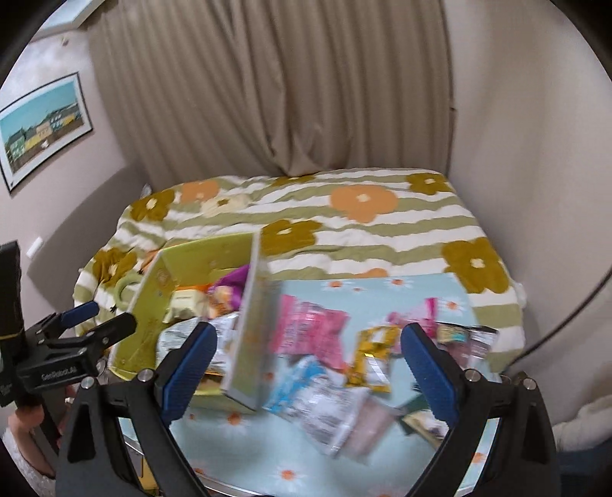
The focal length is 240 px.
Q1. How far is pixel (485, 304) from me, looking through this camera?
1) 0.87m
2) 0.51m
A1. 2

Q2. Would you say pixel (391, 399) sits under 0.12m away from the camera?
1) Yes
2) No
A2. 2

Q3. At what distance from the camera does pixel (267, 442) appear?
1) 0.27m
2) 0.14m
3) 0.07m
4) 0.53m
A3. 1

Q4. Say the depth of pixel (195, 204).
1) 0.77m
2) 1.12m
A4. 2

